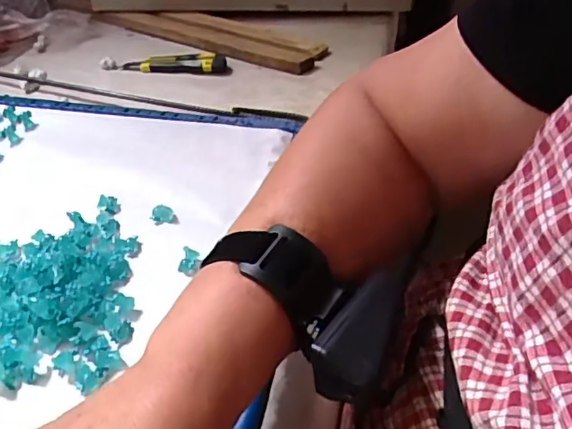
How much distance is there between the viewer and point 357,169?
317 mm

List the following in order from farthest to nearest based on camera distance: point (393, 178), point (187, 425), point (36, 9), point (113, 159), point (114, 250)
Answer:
point (36, 9), point (113, 159), point (114, 250), point (393, 178), point (187, 425)

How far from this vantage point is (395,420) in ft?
1.039

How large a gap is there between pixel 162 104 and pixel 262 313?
0.524 m

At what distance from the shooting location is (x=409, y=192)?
341 mm

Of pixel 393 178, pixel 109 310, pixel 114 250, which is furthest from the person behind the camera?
pixel 114 250

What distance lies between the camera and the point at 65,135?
23.62 inches

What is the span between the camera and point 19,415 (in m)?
0.353

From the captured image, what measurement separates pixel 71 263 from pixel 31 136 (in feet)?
0.814

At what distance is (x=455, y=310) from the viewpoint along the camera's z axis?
0.897 feet

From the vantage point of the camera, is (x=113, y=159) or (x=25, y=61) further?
(x=25, y=61)

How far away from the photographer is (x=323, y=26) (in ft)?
3.056

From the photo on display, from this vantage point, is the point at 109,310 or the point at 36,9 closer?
the point at 109,310

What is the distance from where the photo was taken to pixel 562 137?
219 mm

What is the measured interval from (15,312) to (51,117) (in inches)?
11.86

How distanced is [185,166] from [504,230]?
0.354 meters

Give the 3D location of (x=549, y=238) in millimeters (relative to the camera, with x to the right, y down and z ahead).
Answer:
(92, 8, 208)

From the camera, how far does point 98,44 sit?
0.946 metres

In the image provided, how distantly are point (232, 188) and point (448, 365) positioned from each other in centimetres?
25.8

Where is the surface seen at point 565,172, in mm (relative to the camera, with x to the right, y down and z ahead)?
(100, -16, 211)

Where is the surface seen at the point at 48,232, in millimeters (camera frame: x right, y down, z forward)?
(-215, 16, 480)

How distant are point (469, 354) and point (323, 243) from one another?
9.0 cm

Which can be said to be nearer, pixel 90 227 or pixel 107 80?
pixel 90 227
